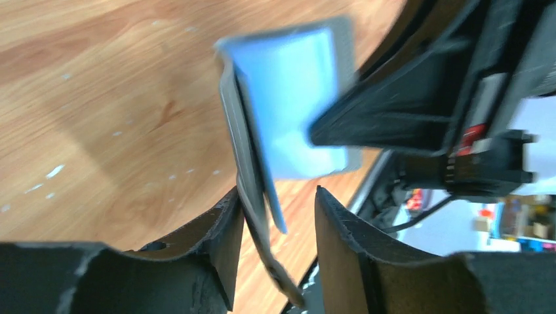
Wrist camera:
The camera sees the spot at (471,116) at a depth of 0.148 meters.
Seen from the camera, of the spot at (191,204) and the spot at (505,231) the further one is the spot at (505,231).
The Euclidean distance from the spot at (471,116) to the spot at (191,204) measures 0.187 meters.
